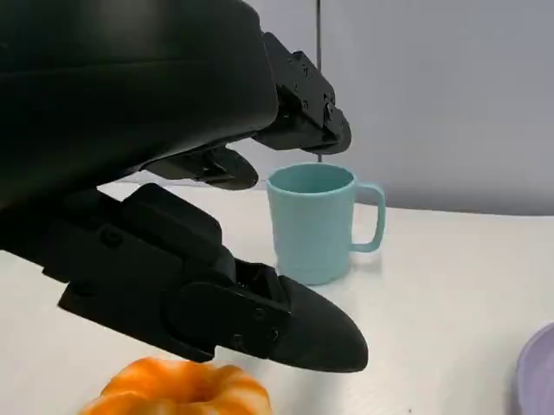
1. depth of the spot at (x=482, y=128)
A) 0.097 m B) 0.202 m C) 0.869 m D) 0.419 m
D
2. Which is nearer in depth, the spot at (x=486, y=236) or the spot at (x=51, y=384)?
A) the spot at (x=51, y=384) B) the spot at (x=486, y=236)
A
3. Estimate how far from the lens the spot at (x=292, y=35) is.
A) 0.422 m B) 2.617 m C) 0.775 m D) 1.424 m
A
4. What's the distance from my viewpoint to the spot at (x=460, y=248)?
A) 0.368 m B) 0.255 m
A
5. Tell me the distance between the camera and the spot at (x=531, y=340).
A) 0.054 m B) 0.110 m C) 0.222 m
C
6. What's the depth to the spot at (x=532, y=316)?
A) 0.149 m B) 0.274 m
B
